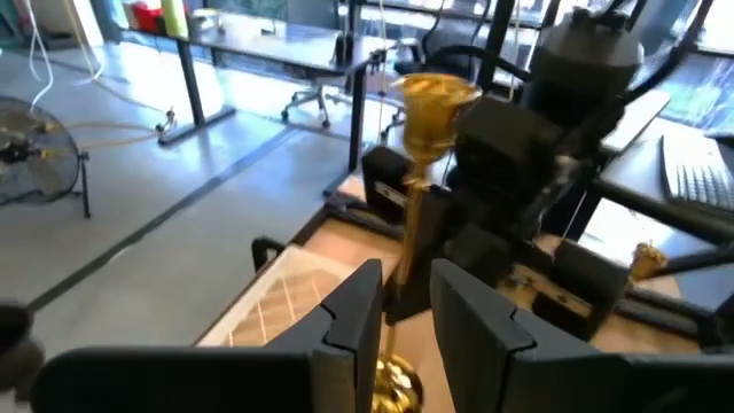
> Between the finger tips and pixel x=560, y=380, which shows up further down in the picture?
Pixel x=560, y=380
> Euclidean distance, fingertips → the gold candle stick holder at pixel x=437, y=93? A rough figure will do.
About 0.08 metres
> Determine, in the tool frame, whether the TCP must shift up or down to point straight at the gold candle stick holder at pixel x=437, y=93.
Up
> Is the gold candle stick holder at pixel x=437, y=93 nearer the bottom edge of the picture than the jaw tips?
No
